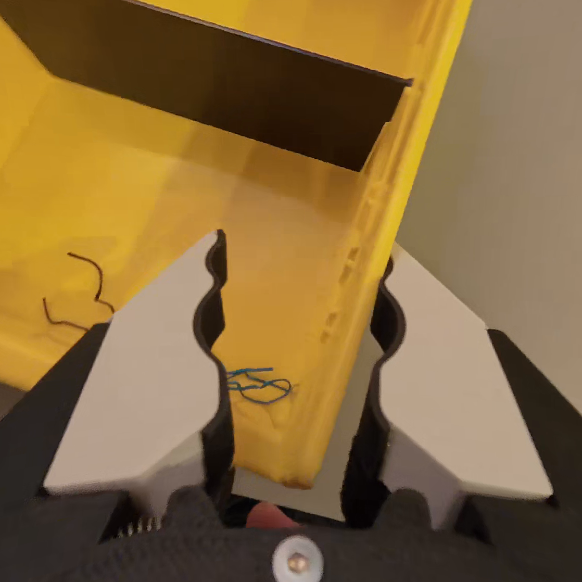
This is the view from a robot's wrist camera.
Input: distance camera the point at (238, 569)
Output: approximately 5.0 centimeters
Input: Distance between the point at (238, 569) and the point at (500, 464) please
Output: approximately 4.2 centimeters
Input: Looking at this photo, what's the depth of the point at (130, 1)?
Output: approximately 15.3 centimeters
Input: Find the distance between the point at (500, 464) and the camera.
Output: approximately 6.6 centimeters
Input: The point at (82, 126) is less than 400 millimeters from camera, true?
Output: yes
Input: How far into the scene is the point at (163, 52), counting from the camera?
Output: approximately 17.6 centimeters
